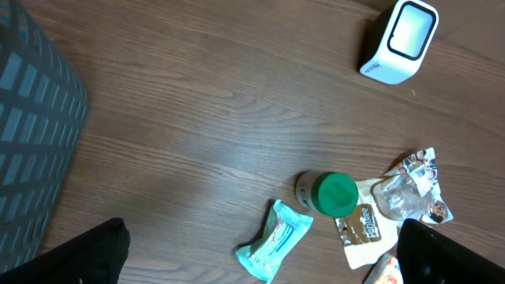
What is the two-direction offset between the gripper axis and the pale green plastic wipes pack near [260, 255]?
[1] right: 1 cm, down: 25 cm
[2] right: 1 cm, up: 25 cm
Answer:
1
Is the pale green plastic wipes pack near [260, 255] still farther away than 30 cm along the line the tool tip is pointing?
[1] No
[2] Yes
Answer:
1
